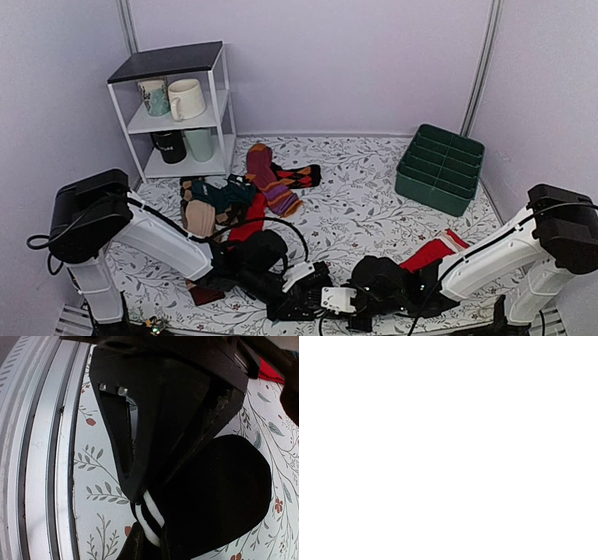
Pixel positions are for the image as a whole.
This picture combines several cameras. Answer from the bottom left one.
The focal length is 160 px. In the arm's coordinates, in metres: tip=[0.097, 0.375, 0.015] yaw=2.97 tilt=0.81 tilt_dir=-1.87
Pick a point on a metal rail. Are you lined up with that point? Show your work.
Metal rail: at (42, 453)
Going straight down, the gripper lands at: (151, 526)
Offset right in the picture ≈ -0.086 m
Offset up in the picture ≈ 0.050 m
Picture right, in the arm's axes = (cos(yaw), sin(yaw)) = (cos(2.97), sin(2.97)) = (-0.985, 0.171)
Picture up, in the arm's axes = (-sin(yaw), cos(yaw)) = (-0.171, -0.985)
Move = offset right · picture right + offset up · picture up = -0.086 · (-0.985, 0.171) + 0.050 · (-0.171, -0.985) = (0.076, -0.064) m
Target = tip + move = (0.097, 0.375) + (0.076, -0.064) = (0.173, 0.311) m
Distance to move = √(0.076² + (-0.064)²) = 0.099 m
Lined up (within 0.02 m)? 0.099 ≥ 0.02, so no
